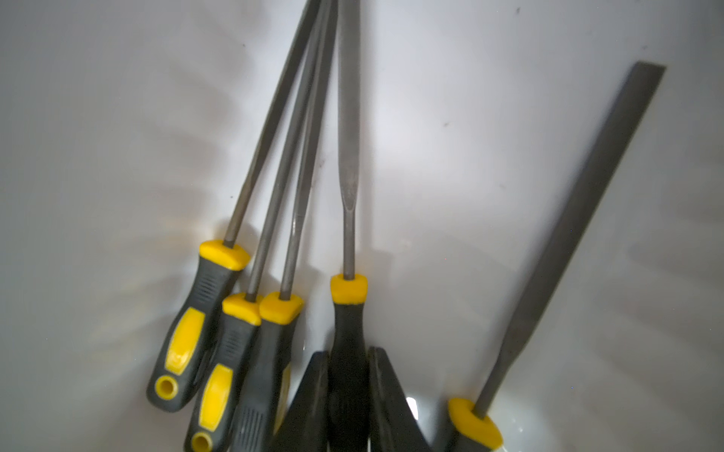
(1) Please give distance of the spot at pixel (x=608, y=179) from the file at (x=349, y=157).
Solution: About 8.0 cm
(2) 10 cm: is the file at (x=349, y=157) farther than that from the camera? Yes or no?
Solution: No
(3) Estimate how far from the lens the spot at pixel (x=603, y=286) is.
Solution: About 8.2 cm
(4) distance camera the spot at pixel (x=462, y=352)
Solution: About 8.9 cm
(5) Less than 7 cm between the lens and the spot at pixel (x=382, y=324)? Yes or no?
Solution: No
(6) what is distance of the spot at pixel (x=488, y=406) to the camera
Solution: About 8.7 cm
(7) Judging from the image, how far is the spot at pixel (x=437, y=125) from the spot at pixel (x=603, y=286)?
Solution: About 7.3 cm
